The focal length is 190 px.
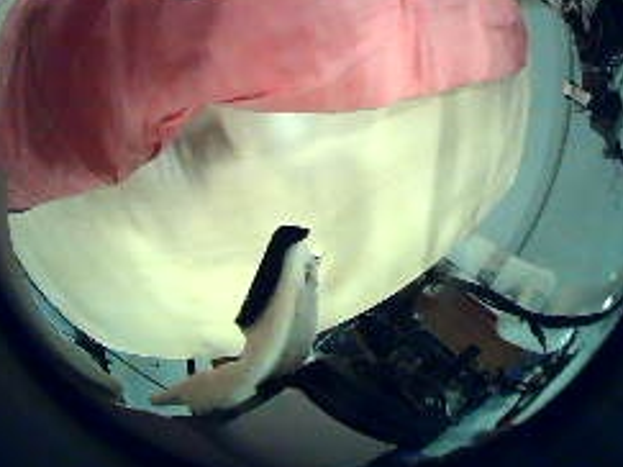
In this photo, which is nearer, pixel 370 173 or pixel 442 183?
pixel 370 173

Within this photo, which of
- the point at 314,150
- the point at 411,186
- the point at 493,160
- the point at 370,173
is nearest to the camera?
the point at 314,150

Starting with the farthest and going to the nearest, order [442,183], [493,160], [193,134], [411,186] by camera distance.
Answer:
[493,160] > [442,183] > [411,186] > [193,134]

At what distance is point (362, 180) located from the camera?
162mm

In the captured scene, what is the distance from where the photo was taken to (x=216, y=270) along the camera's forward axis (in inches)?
6.74

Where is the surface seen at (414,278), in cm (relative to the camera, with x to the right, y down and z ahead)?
(18.8, 10.1, 37.0)

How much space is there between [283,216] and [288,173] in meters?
0.037

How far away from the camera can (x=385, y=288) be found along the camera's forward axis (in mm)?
332

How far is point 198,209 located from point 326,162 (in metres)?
0.097

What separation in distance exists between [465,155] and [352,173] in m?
0.197

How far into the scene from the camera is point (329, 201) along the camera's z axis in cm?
16.2

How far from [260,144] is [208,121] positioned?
35mm

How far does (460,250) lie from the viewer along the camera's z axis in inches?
16.48

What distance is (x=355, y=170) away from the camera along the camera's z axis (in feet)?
0.498

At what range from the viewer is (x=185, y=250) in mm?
147

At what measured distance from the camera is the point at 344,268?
0.236 meters

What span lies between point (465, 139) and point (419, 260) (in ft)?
0.686

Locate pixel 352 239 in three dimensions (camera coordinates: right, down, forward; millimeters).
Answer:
(41, 8, 207)

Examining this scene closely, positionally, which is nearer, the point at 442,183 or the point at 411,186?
the point at 411,186

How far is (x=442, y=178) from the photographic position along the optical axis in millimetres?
215

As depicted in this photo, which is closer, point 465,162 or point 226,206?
point 226,206

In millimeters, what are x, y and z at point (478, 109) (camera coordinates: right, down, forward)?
(234, -136, 173)

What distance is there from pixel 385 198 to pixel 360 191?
0.124 ft
